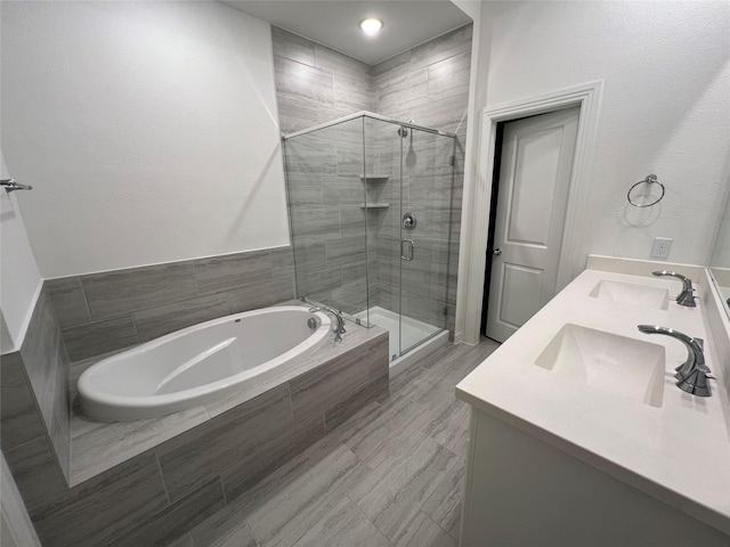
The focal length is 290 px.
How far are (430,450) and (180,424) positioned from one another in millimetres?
1257

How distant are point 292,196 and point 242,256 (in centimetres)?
65

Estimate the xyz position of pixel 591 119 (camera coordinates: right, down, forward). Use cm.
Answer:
(137, -94, 178)

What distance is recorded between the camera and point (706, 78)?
144 centimetres

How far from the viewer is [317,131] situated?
2.29m

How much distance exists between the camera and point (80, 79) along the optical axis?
1475 millimetres

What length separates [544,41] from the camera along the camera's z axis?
6.21 ft

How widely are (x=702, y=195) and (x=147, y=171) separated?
9.97 feet

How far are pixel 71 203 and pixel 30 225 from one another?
19cm

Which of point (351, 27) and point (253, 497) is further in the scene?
point (351, 27)

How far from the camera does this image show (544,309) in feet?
4.15

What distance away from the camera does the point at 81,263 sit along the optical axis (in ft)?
5.25

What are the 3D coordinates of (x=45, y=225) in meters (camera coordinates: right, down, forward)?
(-1.62, -0.25, 1.49)

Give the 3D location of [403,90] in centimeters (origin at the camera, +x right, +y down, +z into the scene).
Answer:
(34, -163, 261)

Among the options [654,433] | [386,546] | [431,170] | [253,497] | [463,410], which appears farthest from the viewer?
[431,170]

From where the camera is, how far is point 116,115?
5.22 ft

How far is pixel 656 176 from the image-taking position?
1.63m

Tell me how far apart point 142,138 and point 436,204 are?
83.8 inches

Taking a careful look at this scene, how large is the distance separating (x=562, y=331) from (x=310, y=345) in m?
1.25

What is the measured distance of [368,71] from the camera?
2.78 meters

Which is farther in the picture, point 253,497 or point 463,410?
point 463,410

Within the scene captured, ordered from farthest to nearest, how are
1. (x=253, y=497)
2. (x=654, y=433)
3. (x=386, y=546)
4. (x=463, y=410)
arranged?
1. (x=463, y=410)
2. (x=253, y=497)
3. (x=386, y=546)
4. (x=654, y=433)

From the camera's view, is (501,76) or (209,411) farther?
(501,76)
